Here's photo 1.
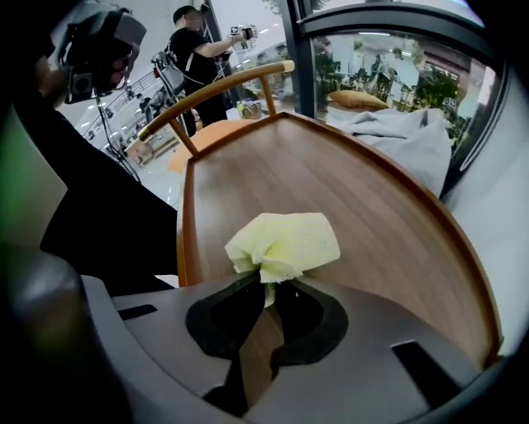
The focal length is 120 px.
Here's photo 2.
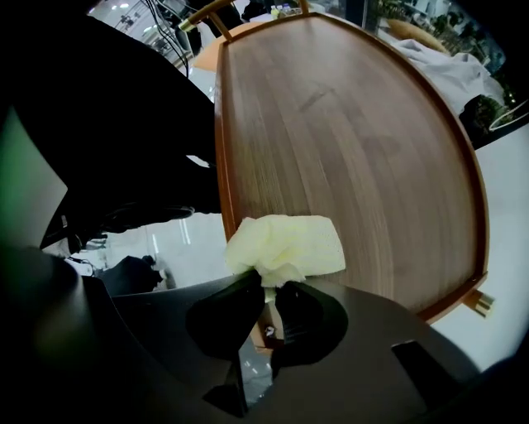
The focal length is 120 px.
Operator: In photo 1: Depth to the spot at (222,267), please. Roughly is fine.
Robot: 12 centimetres
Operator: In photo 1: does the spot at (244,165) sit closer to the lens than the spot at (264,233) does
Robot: No
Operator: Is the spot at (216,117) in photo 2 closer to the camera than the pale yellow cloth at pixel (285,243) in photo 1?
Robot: No
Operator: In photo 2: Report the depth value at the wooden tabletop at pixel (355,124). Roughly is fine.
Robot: 9 centimetres
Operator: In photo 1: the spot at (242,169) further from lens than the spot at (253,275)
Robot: Yes
